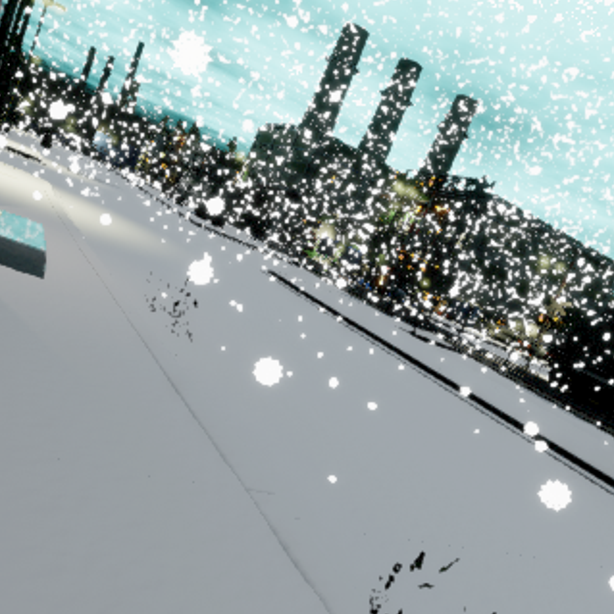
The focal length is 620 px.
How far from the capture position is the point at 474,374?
80.0 ft

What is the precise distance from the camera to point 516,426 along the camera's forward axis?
1708cm

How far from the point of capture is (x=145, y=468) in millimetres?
5044

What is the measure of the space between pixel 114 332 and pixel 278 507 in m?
4.41

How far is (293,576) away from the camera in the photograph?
4396 millimetres

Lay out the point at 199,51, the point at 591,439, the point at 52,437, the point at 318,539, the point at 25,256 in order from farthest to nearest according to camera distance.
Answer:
1. the point at 591,439
2. the point at 25,256
3. the point at 318,539
4. the point at 52,437
5. the point at 199,51

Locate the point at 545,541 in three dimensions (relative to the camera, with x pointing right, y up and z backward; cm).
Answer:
(337, -337, -870)

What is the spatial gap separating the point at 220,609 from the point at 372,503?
3.89 metres

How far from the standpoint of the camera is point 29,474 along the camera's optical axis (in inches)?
164

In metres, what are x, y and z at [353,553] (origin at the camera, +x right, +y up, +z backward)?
(0.44, -2.40, -5.78)

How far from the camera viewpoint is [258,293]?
894 inches

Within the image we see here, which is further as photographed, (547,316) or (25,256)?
(547,316)

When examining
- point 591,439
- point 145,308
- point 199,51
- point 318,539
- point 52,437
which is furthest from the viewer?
point 591,439

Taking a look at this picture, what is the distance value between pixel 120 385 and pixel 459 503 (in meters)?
5.07

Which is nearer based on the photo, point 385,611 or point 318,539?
point 385,611

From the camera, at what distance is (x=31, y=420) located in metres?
5.00

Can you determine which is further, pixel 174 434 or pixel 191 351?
pixel 191 351

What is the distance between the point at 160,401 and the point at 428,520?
3.60 m

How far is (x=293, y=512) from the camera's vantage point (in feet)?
19.3

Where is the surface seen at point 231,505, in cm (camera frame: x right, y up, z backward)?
(-64, -170, -505)

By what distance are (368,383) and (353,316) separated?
39.1 ft

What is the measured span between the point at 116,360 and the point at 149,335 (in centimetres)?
171

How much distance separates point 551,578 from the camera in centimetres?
739
